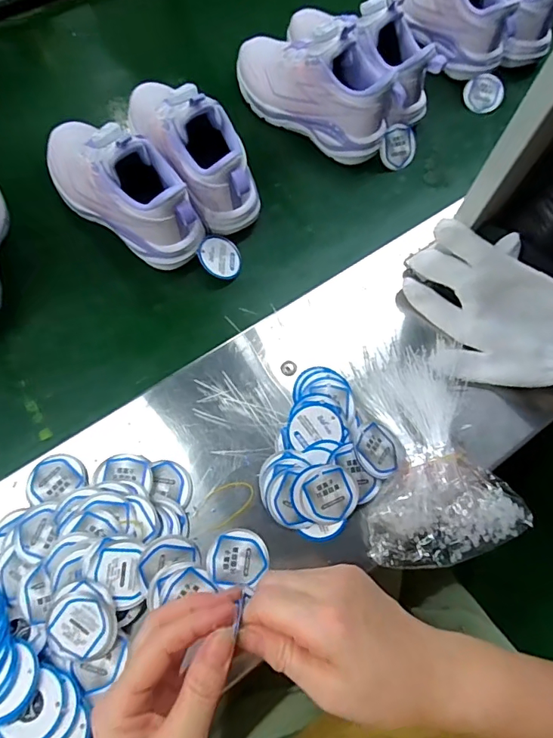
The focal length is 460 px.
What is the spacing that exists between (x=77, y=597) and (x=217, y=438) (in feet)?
0.52

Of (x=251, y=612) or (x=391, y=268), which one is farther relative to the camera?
(x=391, y=268)

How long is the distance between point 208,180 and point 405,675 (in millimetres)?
423

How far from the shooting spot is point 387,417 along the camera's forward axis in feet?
1.34

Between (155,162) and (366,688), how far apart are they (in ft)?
1.47

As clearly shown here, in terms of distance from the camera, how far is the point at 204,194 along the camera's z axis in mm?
470

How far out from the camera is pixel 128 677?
0.797ft

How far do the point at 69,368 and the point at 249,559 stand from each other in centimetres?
25.2

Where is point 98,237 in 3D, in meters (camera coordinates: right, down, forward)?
(-0.192, -0.142, 0.500)

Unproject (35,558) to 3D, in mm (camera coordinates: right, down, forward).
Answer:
(-188, 148, 361)

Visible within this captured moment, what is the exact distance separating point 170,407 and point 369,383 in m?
0.18

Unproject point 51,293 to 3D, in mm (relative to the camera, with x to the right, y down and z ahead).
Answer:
(-230, -77, 474)

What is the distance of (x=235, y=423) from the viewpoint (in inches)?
16.40

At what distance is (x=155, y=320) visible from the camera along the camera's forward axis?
478 millimetres

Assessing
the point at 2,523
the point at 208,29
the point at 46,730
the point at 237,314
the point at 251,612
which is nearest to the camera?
the point at 251,612

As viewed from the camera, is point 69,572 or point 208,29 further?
point 208,29

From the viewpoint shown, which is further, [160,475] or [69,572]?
[160,475]

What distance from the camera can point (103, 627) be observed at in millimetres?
341

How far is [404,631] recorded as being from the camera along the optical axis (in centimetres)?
25.2

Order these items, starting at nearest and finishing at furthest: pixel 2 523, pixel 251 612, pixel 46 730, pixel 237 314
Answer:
pixel 251 612, pixel 46 730, pixel 2 523, pixel 237 314

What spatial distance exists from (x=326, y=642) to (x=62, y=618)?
0.710 feet

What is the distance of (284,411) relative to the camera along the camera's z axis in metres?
0.42

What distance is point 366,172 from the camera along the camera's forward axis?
56.4 cm
